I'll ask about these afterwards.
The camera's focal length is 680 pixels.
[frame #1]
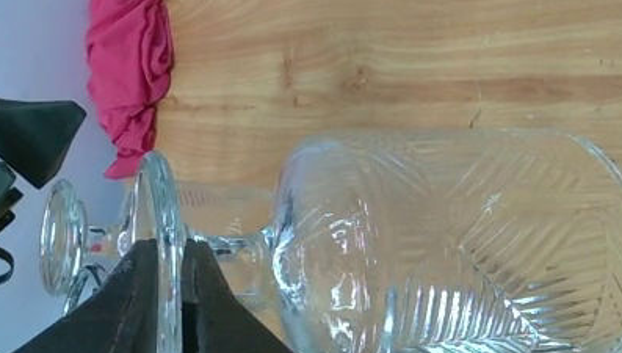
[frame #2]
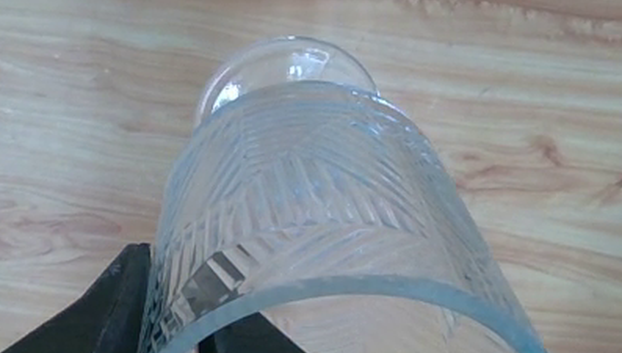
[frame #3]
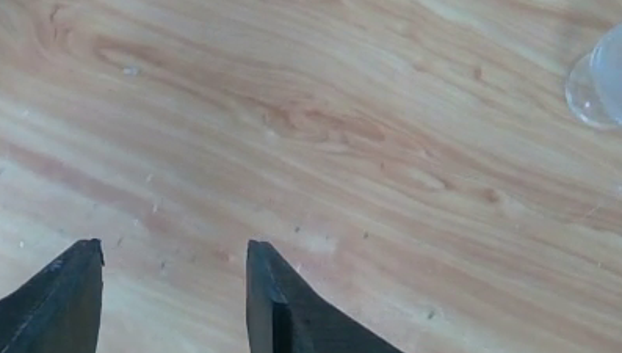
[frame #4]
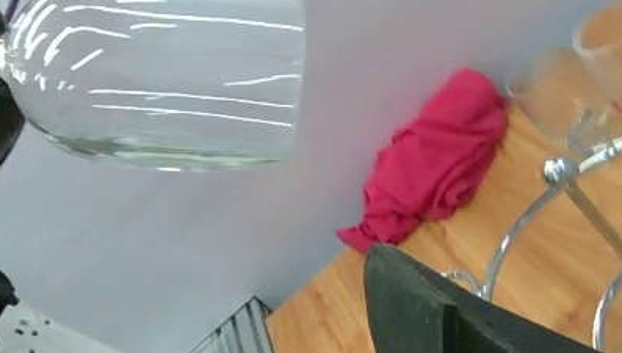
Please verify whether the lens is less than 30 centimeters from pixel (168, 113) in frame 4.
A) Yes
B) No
A
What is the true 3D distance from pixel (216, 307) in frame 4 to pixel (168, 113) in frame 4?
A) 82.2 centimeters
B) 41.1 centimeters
A
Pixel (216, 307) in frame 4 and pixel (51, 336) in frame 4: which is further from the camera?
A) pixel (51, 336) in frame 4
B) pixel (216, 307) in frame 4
B
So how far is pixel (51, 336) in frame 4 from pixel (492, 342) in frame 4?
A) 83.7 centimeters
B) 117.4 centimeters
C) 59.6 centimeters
C
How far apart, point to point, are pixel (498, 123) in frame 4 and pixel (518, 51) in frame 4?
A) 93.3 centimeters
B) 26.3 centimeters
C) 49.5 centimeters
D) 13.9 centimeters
D
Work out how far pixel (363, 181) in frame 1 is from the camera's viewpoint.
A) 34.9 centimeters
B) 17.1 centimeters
B
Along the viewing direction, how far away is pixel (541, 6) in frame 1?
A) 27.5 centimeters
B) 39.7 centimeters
B
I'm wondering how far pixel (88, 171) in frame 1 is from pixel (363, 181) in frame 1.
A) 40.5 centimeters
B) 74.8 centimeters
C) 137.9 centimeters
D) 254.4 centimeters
B
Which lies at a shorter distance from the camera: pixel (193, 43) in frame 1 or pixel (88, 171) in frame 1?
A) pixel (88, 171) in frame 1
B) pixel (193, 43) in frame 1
B
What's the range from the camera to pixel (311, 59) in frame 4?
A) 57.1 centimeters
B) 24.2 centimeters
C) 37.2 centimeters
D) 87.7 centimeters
D
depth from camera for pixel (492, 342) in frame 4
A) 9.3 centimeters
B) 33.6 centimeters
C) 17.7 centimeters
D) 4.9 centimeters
A
